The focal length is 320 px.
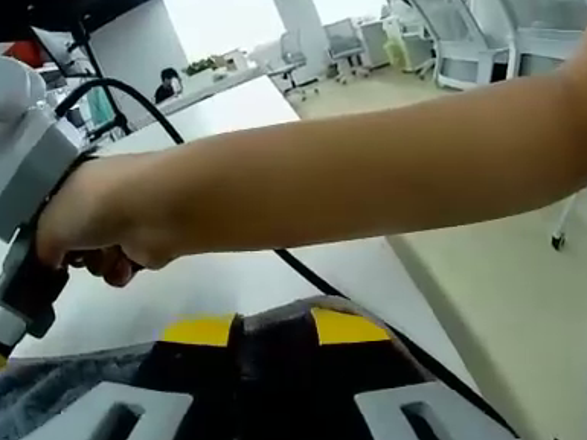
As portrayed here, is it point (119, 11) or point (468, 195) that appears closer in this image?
point (468, 195)

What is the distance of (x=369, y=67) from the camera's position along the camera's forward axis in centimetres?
419.7

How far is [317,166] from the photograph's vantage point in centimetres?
11.6

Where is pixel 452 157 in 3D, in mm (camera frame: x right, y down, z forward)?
(62, -22, 113)

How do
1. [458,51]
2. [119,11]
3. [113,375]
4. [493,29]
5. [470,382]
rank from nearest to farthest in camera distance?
[470,382] → [113,375] → [493,29] → [458,51] → [119,11]

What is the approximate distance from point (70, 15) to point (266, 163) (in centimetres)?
533.0

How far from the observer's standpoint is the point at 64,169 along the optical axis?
125mm

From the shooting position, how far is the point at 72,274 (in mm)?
270

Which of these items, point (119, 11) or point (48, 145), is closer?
point (48, 145)

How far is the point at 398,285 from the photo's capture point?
145 millimetres

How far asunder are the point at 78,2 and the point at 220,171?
202.94 inches

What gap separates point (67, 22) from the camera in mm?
3243

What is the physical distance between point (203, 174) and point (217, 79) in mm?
3027

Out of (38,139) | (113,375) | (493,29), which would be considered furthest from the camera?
(493,29)

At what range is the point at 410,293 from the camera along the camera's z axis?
137mm

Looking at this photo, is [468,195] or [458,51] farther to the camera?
[458,51]

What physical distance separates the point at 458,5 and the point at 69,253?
4.541 ft

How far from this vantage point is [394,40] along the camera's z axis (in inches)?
137.24

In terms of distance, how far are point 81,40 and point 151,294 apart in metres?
1.856

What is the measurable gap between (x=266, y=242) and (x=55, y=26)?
17.057 feet

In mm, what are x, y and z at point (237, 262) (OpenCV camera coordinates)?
(-36, 28, 209)

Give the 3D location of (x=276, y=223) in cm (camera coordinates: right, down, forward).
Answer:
(-0.6, 0.1, 12.2)

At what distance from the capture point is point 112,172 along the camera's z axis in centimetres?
11.8
